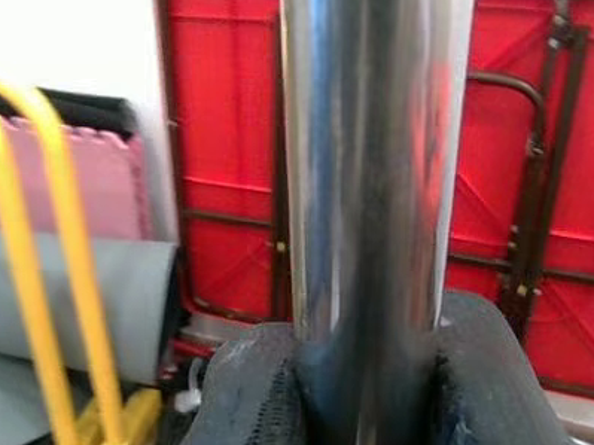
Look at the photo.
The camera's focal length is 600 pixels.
What's the depth to point (493, 66) (inches)?
34.2 in
point (445, 365) vs point (578, 204), which is further away
point (578, 204)
Tell me the distance from the viewpoint to point (225, 351). In inches, please.
3.4 in
Say the depth of point (542, 51). In inches, please.
33.2 in
Is point (227, 161) less than 20 in away from where the picture was taken? True or false?
false
If I drew a straight line from point (578, 204) to point (445, 365), how long would it be (inches)?
36.6 in
Please compute the straight-line distance between point (493, 66) and point (225, 351). In inches, please.
34.1 in
